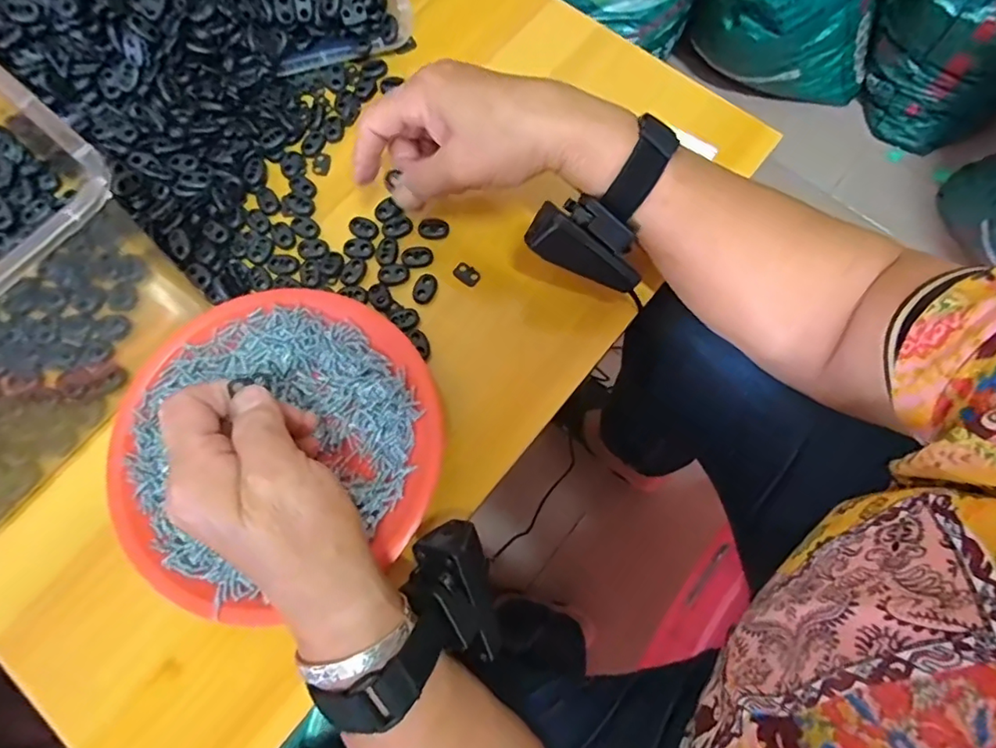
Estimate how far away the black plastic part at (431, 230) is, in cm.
38.6
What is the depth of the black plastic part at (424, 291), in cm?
37.6
